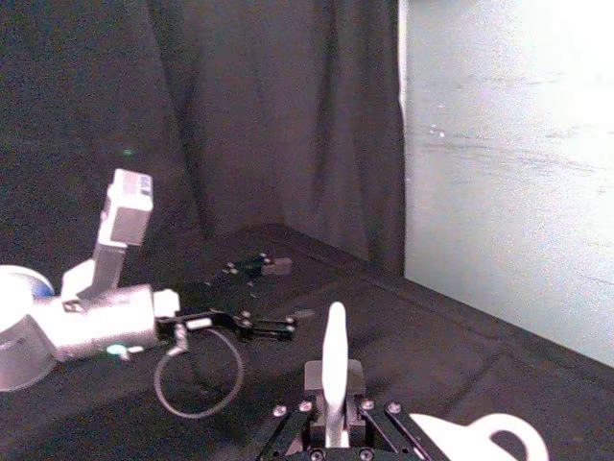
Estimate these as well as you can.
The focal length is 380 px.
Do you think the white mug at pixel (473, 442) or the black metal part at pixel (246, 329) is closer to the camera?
The white mug.
